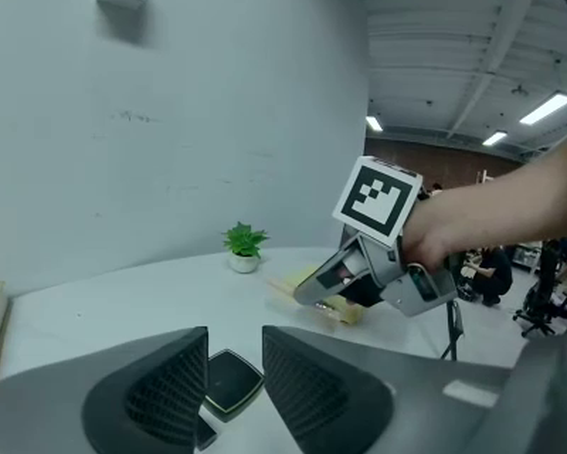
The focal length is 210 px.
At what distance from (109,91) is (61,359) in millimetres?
433

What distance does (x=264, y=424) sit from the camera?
166 millimetres

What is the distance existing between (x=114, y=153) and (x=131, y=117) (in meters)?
0.080

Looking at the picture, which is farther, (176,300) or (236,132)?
(236,132)

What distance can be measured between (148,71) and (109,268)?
1.354ft

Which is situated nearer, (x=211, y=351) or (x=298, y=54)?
(x=211, y=351)

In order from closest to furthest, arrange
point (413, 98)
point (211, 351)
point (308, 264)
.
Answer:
point (211, 351), point (308, 264), point (413, 98)

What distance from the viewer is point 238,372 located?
203 mm

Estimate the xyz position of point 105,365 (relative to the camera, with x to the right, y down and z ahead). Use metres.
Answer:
(-0.057, 0.048, 0.048)

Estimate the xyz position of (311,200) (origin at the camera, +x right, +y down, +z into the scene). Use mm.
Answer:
(138, -129, 1066)

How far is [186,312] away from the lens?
299mm

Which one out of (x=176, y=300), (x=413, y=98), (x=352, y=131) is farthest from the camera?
(x=413, y=98)

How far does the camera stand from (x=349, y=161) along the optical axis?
147.3 centimetres

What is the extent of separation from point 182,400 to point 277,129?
75.9 cm

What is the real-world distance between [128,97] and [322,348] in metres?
0.470

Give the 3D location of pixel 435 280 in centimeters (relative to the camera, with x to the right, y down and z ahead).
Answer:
(16.5, 5.5, 21.1)

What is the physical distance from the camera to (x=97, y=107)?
253mm

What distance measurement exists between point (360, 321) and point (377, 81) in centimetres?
354.8

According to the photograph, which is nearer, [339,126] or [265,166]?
[265,166]

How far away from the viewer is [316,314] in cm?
35.8

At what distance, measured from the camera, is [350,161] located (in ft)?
4.932

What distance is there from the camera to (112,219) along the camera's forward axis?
1.080 feet

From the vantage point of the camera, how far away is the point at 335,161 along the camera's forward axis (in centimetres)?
123.7
